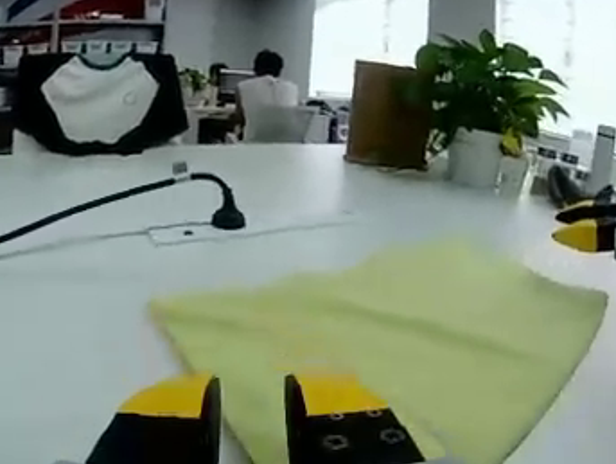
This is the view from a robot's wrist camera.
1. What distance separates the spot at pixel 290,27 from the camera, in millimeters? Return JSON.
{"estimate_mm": 4291}
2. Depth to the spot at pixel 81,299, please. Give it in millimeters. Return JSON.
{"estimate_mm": 236}
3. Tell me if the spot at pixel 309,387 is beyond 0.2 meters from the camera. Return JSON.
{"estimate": false}
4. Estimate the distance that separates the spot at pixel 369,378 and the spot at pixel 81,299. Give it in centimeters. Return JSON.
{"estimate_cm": 20.4}
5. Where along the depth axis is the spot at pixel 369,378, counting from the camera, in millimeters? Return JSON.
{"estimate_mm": 199}
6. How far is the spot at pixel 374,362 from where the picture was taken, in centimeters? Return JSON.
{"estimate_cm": 21.4}
